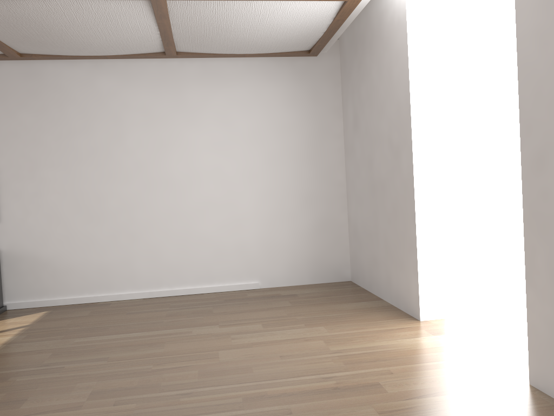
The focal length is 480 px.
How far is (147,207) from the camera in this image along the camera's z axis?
4.87m

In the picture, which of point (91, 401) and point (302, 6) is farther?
point (302, 6)

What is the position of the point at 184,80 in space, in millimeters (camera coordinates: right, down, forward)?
(-948, -1296, 4900)

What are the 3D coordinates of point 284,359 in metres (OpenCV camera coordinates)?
(0.05, 0.91, 2.87)

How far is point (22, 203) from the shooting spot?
4.70m

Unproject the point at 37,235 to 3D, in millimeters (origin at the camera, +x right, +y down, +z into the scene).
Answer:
(-2358, 274, 4726)

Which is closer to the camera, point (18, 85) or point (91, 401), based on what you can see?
point (91, 401)

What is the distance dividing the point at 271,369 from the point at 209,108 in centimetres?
302

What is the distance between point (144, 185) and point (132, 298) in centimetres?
115

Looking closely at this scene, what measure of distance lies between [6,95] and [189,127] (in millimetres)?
1770

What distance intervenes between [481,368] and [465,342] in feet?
1.45

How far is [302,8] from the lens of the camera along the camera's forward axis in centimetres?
359

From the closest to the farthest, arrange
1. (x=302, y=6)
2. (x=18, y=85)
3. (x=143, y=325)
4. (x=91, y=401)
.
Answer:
(x=91, y=401), (x=302, y=6), (x=143, y=325), (x=18, y=85)

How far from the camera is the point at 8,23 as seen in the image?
11.5ft

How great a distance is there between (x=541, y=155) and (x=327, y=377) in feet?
5.00

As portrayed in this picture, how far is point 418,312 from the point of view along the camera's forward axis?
3554 mm

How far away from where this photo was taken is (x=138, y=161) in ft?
15.9

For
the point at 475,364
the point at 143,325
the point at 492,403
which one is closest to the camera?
the point at 492,403

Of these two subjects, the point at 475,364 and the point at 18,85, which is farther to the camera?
the point at 18,85

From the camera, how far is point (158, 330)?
3.67 meters

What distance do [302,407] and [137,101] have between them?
362 centimetres

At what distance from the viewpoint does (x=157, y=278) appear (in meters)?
4.90

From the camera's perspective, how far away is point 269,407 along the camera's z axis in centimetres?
224
